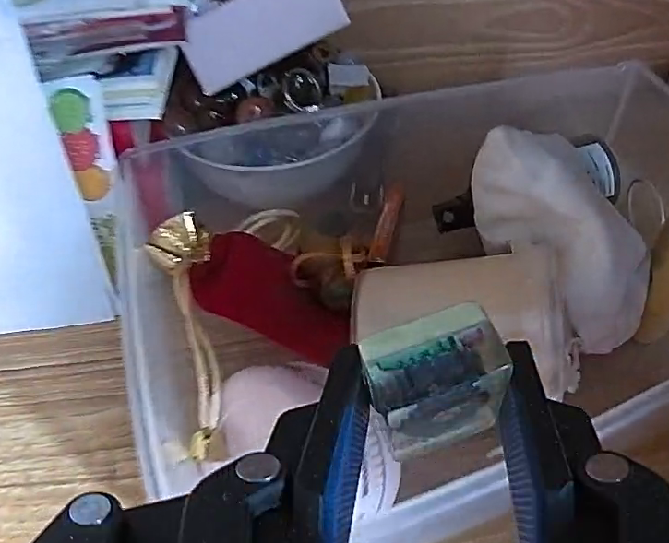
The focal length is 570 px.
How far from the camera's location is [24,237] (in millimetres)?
211

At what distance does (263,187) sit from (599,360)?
6.55 inches

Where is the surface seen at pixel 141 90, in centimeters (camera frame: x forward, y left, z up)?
(20.1, 7.6, 6.6)

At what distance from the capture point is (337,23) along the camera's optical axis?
228mm

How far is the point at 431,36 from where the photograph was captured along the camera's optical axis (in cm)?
31.9

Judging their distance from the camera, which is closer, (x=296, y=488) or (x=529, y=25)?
(x=296, y=488)

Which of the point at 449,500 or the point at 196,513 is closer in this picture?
the point at 196,513

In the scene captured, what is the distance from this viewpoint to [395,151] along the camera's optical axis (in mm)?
250

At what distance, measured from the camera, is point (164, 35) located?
0.634 ft

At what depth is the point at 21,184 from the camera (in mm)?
193

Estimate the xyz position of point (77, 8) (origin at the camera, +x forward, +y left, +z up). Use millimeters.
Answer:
(167, 92, 86)

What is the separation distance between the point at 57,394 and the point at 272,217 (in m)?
0.13

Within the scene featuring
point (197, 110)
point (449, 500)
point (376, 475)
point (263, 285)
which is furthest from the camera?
point (197, 110)

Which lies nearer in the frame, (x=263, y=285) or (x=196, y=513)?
(x=196, y=513)

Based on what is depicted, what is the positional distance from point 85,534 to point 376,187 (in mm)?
219

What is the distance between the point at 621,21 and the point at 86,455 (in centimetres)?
40.5

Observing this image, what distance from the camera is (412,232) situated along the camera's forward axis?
279 millimetres

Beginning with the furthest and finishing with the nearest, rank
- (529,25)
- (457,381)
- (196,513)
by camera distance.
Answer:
(529,25) → (457,381) → (196,513)

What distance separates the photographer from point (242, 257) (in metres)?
0.20

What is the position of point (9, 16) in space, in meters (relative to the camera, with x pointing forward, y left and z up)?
(0.140, 0.103, 0.073)

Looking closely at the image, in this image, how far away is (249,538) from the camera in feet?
0.23

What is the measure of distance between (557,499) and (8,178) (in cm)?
20.6

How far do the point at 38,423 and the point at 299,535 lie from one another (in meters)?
0.19
